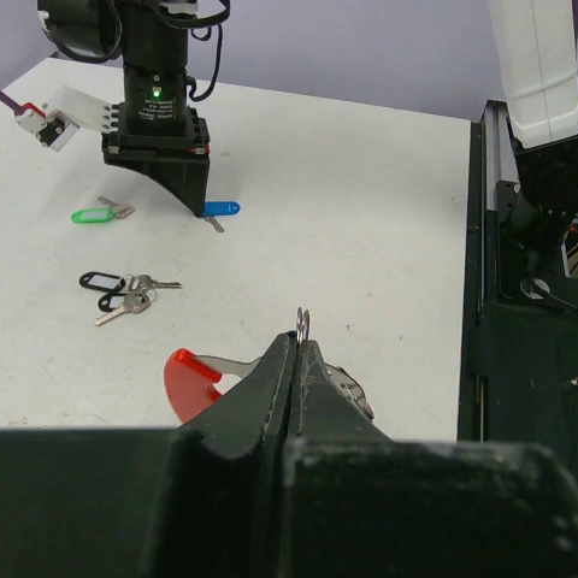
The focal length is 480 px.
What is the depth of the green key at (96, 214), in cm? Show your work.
True size ≈ 4.8 cm
Edge pixels: (71, 217), (114, 213)
Apparent size = √((114 - 71)² + (217 - 213)²) = 43 px
Depth = focal length × true size / apparent size = 480 × 4.8 / 43 = 53.6 cm
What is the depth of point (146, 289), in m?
0.471
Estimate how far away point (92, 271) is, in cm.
48.7
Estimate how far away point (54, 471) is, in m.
0.032
